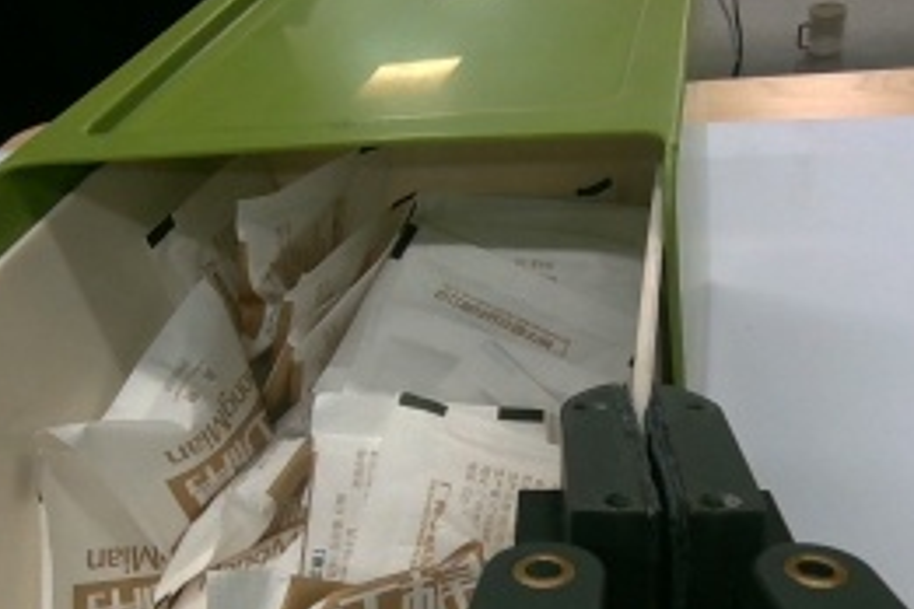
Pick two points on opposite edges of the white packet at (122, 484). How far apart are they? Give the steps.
Physical size ≈ 3.6 cm
Opposite edges: (41, 434), (187, 524)
Apparent size = √((187 - 41)² + (524 - 434)²) = 172 px
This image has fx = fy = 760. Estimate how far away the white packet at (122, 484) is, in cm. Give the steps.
Distance = focal length · physical size / apparent size = 760 · 3.6 / 172 = 15.9 cm
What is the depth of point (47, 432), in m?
0.160
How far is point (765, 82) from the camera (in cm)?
43.5
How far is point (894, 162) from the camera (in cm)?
33.2
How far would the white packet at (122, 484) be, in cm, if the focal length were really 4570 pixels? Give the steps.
Distance = focal length · physical size / apparent size = 4570 · 3.6 / 172 = 95.7 cm
